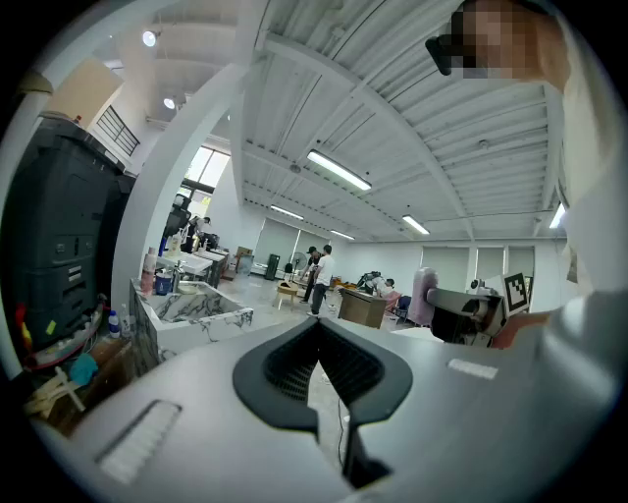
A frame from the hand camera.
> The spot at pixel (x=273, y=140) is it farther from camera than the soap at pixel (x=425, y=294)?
Yep
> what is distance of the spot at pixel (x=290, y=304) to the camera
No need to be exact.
About 3.4 m
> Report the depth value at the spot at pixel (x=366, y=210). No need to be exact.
About 3.4 m
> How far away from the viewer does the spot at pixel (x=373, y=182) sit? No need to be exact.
About 2.6 m
